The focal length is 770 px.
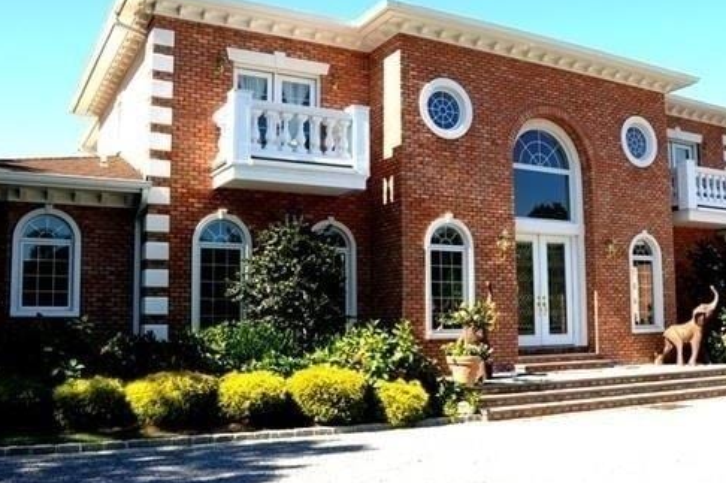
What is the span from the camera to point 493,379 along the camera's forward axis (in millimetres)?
13957

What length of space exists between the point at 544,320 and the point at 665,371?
106 inches

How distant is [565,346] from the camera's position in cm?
1676

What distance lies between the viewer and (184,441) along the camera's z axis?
10.0 meters

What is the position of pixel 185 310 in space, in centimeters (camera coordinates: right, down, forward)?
(-308, 120, 1352)

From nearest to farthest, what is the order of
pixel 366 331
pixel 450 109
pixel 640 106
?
pixel 366 331
pixel 450 109
pixel 640 106

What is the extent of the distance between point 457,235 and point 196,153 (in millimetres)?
5253

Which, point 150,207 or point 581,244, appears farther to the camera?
point 581,244

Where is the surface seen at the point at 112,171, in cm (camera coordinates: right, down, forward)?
(-452, -127, 1410)

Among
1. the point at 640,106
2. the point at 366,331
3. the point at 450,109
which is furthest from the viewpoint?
the point at 640,106

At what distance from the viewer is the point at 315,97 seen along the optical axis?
15.2m

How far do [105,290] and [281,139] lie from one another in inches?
159

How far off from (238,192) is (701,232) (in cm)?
1289

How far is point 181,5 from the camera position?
13.8m

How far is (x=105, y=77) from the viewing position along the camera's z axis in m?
17.2

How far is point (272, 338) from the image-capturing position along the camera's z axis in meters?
12.6

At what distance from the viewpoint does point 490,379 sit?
1386 centimetres

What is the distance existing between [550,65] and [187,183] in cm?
835

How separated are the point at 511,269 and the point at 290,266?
16.4 feet

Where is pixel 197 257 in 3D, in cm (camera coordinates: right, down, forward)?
(-292, 29, 1374)

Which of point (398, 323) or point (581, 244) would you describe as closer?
point (398, 323)

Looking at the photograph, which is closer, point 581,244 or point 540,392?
point 540,392

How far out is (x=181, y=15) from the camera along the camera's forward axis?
1398 cm
